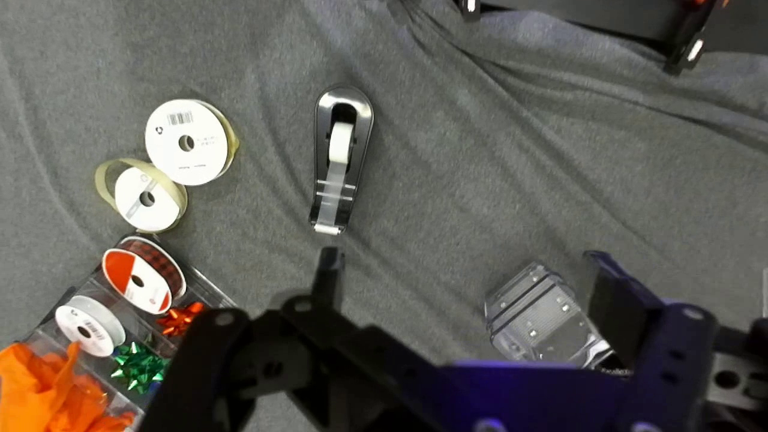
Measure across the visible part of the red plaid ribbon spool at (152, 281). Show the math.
Physical size ≈ 8.9 cm
Endpoints: (115, 248), (173, 299)
Size in pixels = √((173 − 115)² + (299 − 248)²) = 77 px
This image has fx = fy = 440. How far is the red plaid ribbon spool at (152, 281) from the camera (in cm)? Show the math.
Distance = focal length × physical size ÷ size in pixels = 440 × 8.9 ÷ 77 = 50.9 cm
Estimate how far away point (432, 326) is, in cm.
57.4
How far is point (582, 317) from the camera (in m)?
0.536
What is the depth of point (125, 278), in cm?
54.2
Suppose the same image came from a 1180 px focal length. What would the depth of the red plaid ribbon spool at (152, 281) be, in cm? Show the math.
Distance = focal length × physical size ÷ size in pixels = 1180 × 8.9 ÷ 77 = 136.4 cm
